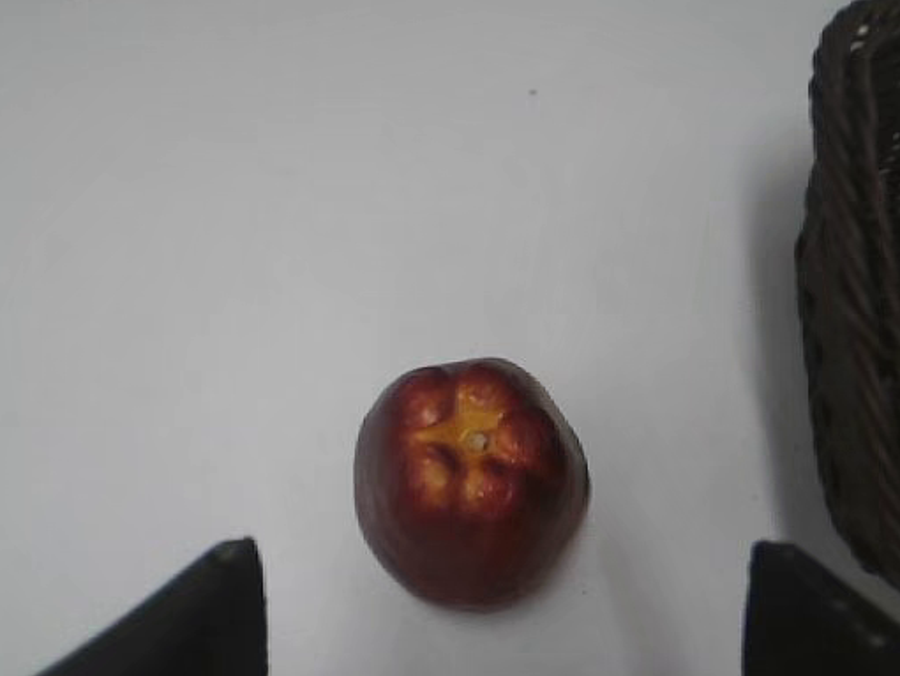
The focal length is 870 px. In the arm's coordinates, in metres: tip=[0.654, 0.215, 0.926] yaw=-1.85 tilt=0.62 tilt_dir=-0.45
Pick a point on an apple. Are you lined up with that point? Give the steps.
Apple: pixel (470, 486)
Going straight down, the gripper lands at: (427, 589)
Offset right in the image ≈ 0.006 m
Offset up in the image ≈ 0.027 m
Image right, in the arm's axes = (cos(yaw), sin(yaw)) = (cos(-1.85), sin(-1.85)) = (-0.276, -0.961)
Image up, in the arm's axes = (-sin(yaw), cos(yaw)) = (0.961, -0.276)
Move = offset right × image right + offset up × image up = 0.006 × (-0.276, -0.961) + 0.027 × (0.961, -0.276) = (0.024, -0.013) m
Goal = tip + move = (0.654, 0.215) + (0.024, -0.013) = (0.678, 0.202) m
Length of the move = √(0.024² + (-0.013)²) = 0.027 m
Lined up (within 0.02 m)? 0.027 ≥ 0.02, so no
